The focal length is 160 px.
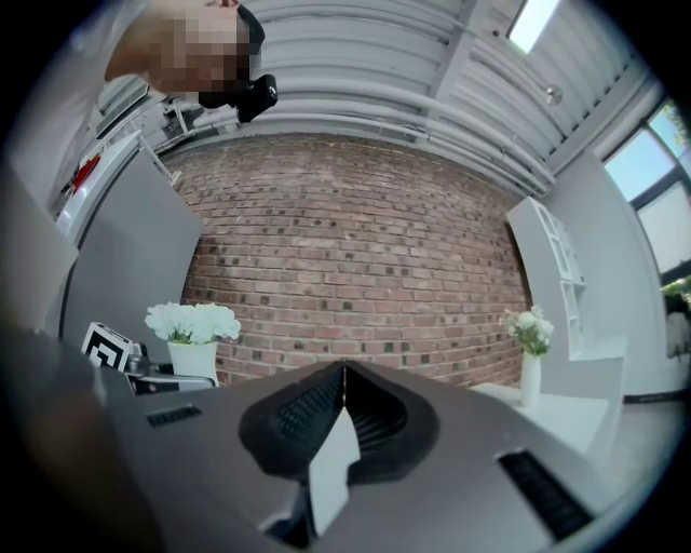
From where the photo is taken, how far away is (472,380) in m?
0.627

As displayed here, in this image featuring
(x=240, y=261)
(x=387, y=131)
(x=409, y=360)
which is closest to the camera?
(x=409, y=360)

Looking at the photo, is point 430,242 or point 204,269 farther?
point 430,242

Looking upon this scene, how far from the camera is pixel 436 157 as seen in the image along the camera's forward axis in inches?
46.72

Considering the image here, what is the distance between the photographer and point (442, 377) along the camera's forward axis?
2.058ft

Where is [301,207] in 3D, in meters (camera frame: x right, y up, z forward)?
(-0.243, 0.374, 0.823)

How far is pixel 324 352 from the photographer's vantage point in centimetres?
62.3

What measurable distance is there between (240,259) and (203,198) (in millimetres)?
595

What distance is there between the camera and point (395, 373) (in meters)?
0.086

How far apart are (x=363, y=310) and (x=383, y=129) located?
157.1cm

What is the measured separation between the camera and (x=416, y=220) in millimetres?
882

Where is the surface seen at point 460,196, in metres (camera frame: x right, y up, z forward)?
(0.876, 0.628, 1.034)

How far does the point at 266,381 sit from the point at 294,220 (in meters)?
0.833

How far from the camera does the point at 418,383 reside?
2.81 inches

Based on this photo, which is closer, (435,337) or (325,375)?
(325,375)

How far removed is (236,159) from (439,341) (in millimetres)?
1738

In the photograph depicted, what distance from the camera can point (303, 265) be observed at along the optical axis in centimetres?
72.7

